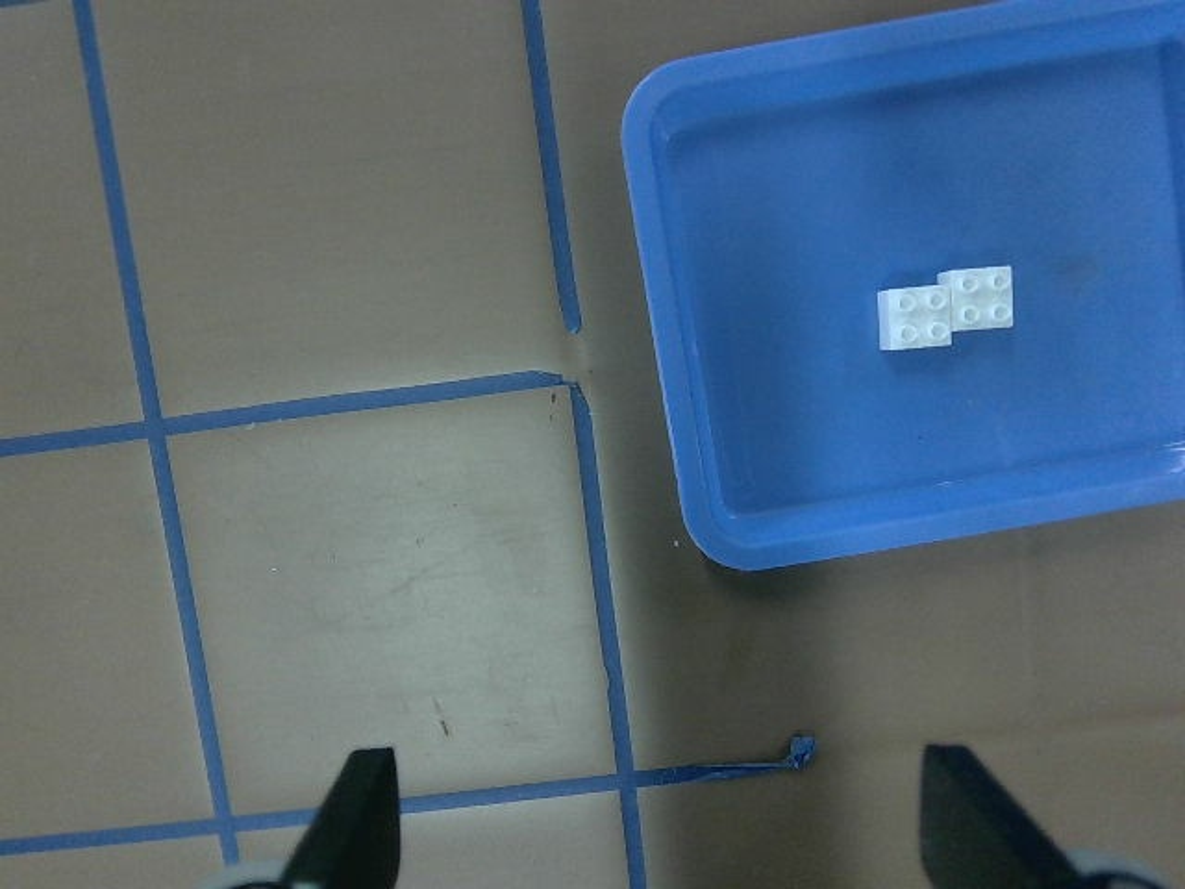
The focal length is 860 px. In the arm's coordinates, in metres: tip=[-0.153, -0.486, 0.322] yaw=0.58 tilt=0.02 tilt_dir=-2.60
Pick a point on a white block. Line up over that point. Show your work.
White block: at (915, 313)
Spot straight below the gripper: (629, 488)
Offset right in the picture ≈ 0.150 m
Offset up in the picture ≈ 0.096 m
Picture right, in the arm's axes = (cos(yaw), sin(yaw)) = (cos(0.58), sin(0.58)) = (0.836, 0.548)
Picture up, in the arm's axes = (-sin(yaw), cos(yaw)) = (-0.548, 0.836)
Move = offset right × picture right + offset up × picture up = 0.150 × (0.836, 0.548) + 0.096 × (-0.548, 0.836) = (0.073, 0.162) m
Target = tip + move = (-0.153, -0.486) + (0.073, 0.162) = (-0.080, -0.324) m
Length of the move = √(0.073² + 0.162²) = 0.178 m
Already lined up (within 0.02 m)? 0.178 ≥ 0.02, so no
